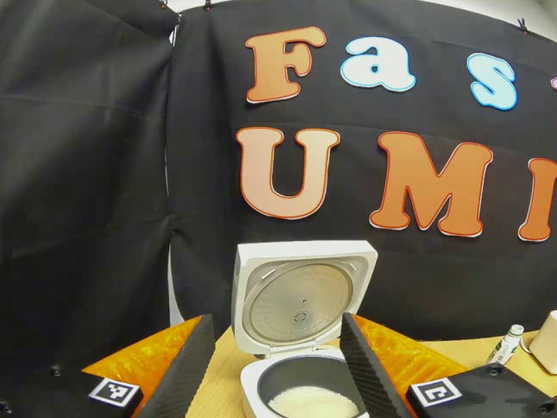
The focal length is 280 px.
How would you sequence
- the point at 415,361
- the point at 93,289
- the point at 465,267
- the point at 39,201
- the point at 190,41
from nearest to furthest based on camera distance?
the point at 415,361 < the point at 39,201 < the point at 93,289 < the point at 465,267 < the point at 190,41

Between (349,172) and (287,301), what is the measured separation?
19.96 inches

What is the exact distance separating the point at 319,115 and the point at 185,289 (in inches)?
33.87

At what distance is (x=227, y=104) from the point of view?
88.8 centimetres

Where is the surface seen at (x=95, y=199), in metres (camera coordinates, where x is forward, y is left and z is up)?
(0.660, 0.518, 0.031)

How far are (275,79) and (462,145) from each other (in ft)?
2.083

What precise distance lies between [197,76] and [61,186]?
663 millimetres

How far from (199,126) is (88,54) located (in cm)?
49.8

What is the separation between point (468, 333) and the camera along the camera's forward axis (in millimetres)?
704

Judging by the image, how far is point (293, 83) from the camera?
2.630 ft

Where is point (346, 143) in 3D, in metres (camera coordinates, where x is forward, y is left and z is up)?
(0.772, -0.200, 0.216)

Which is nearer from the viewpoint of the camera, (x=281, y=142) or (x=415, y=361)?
(x=415, y=361)

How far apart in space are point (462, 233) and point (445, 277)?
0.163 m

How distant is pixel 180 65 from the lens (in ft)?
2.943

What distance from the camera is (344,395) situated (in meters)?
0.411

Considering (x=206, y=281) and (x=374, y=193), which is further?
(x=206, y=281)

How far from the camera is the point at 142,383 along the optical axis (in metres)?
0.073

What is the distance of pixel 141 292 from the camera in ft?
2.708

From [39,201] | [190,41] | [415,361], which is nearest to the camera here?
[415,361]

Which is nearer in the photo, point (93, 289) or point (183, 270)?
point (93, 289)

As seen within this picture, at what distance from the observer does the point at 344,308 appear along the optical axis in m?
0.460

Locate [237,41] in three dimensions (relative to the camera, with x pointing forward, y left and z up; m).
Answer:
(0.839, 0.151, 0.705)

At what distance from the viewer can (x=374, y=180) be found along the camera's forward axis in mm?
759
